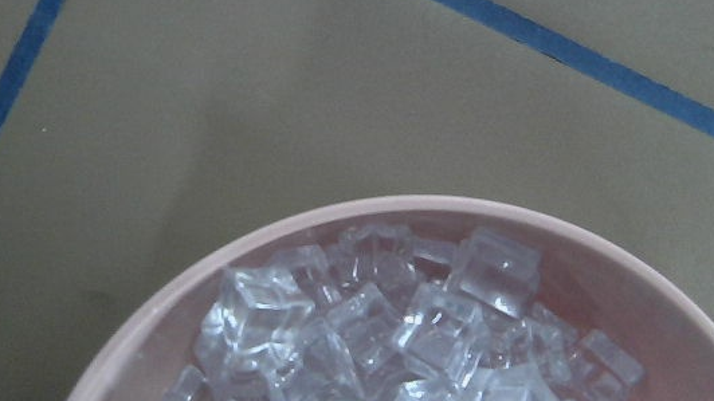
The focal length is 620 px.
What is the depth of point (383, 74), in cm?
25.3
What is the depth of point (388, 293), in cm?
19.8
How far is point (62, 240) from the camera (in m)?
0.252
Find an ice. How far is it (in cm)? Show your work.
Pixel: (497, 271)
Endpoints: (484, 302), (509, 240)
Size in the image = √((509 − 484)² + (302 − 240)²) = 67 px
Physical size ≈ 2.1 cm
Distance from the camera = focal length × physical size ÷ size in the image = 620 × 2.1 ÷ 67 = 19.4 cm
